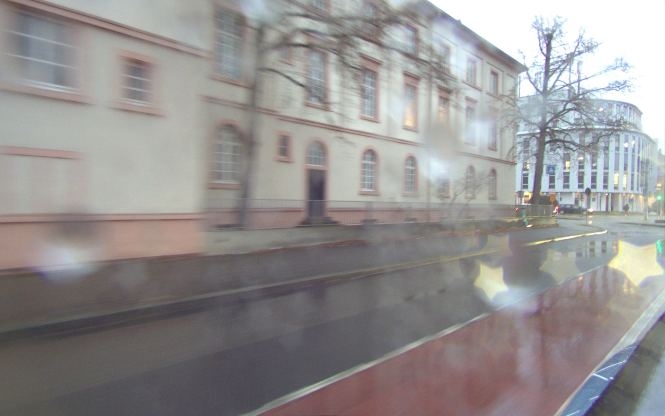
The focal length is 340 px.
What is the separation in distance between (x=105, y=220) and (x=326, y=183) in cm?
1033

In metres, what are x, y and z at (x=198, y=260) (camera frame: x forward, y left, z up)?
(7.86, 2.95, -1.25)

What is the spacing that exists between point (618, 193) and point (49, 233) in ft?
294

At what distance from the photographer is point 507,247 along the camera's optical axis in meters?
12.1

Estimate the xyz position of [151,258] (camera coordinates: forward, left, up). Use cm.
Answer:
(752, 386, -115)

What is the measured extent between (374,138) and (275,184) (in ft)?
21.3

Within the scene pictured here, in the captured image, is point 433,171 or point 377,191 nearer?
point 377,191

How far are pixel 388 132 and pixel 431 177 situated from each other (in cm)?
445

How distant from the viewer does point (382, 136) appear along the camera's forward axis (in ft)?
60.5

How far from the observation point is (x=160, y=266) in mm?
7143

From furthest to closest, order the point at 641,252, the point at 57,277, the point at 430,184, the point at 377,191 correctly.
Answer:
1. the point at 430,184
2. the point at 377,191
3. the point at 641,252
4. the point at 57,277

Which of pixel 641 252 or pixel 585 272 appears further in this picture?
pixel 641 252

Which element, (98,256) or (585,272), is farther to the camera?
(585,272)

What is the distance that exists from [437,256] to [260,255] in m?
4.83

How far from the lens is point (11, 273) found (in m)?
6.07

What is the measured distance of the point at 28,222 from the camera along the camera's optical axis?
20.4ft

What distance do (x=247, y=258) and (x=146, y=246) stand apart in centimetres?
221

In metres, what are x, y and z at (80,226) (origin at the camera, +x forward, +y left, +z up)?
(6.73, 4.85, -0.42)

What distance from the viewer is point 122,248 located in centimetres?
718

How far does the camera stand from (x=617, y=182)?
66.3 meters

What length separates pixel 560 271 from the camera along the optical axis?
7.80 m

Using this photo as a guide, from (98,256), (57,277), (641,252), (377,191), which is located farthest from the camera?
(377,191)

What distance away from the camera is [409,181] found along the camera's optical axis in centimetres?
2037
